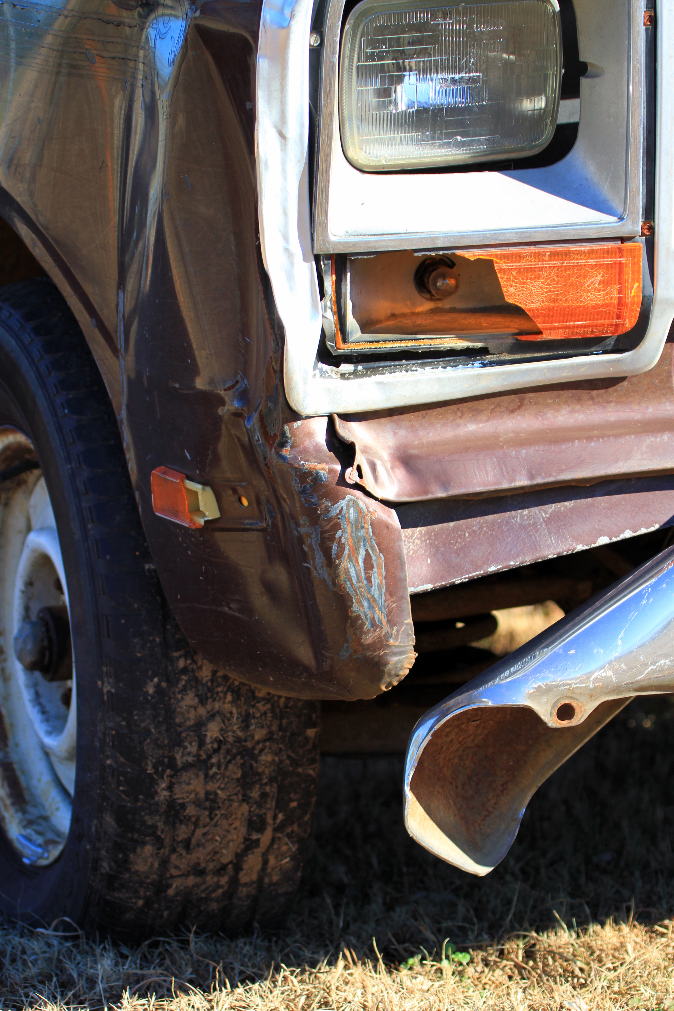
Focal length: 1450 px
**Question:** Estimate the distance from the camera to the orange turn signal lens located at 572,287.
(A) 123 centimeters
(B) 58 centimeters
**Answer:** (A) 123 centimeters

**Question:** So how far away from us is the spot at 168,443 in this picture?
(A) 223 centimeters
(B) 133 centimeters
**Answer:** (B) 133 centimeters

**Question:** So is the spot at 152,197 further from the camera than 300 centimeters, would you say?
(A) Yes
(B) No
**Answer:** (B) No

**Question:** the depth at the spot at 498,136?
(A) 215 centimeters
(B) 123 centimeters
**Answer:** (B) 123 centimeters

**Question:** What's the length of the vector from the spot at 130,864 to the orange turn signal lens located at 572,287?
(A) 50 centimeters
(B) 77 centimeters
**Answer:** (B) 77 centimeters

